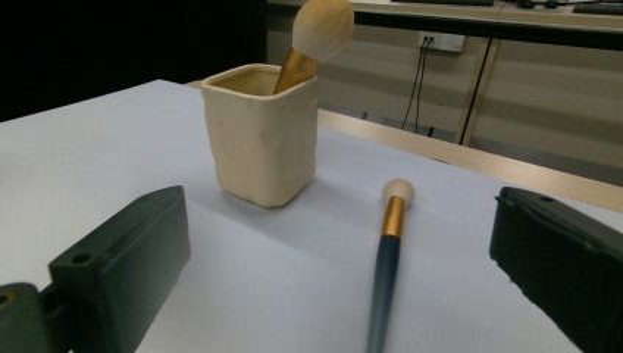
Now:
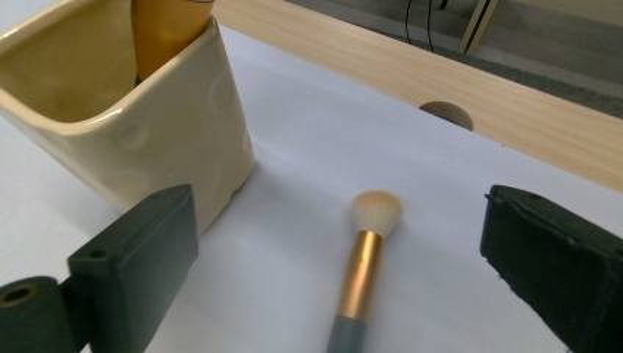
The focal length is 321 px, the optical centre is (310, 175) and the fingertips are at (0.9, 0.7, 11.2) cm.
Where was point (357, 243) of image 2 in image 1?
[389, 203]
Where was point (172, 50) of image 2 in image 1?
[299, 80]
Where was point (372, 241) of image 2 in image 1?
[399, 202]
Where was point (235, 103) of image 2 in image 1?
[316, 121]
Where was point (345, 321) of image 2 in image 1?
[388, 238]
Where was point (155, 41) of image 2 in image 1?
[291, 76]
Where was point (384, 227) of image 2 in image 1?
[405, 195]
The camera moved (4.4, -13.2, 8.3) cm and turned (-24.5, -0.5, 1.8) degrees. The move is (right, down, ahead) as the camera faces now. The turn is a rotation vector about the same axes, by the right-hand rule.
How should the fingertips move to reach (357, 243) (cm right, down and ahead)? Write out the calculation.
Same point in image 1: (389, 203)
Lens distortion: small
Corrected for the turn = (389, 203) rotated by (24.5, 0.5, -1.8) degrees = (395, 58)
Disparity in y = 58 - 243 = -185 px
Pixels from centre = 58 - 175 = -117 px
Depth = (focal length * move down - pixels from centre * move ahead) / disparity = (321 * (-13.2) - (-117) * 8.3) / (-185) = (-4237.2 - (-971.1)) / (-185) = -3266.1 / (-185) = 17.7 cm
Right of the camera = (x - centre x) * depth / focal length = (357 - 310) * 17.7 / 321 = 2.6 cm
Down from the camera = (y - centre y) * depth / focal length = (243 - 175) * 17.7 / 321 = 3.7 cm
Offset = (right, down, depth) - fingertips = (2.6, 3.7, 17.7) - (0.9, 0.7, 11.2) = (1.7, 3.0, 6.5) cm
Is that point where the fingertips would close? no
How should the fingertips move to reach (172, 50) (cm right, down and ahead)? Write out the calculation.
Same point in image 1: (299, 80)
Lens distortion: small
Corrected for the turn = (299, 80) rotated by (24.5, 0.5, -1.8) degrees = (293, -103)
Disparity in y = -103 - 50 = -153 px
Pixels from centre = -103 - 175 = -278 px
Depth = (focal length * move down - pixels from centre * move ahead) / disparity = (321 * (-13.2) - (-278) * 8.3) / (-153) = (-4237.2 - (-2307.4)) / (-153) = -1929.8 / (-153) = 12.6 cm
Right of the camera = (x - centre x) * depth / focal length = (172 - 310) * 12.6 / 321 = -5.4 cm
Down from the camera = (y - centre y) * depth / focal length = (50 - 175) * 12.6 / 321 = -4.9 cm
Offset = (right, down, depth) - fingertips = (-5.4, -4.9, 12.6) - (0.9, 0.7, 11.2) = (-6.3, -5.6, 1.4) cm
Is that point where the fingertips would close? no
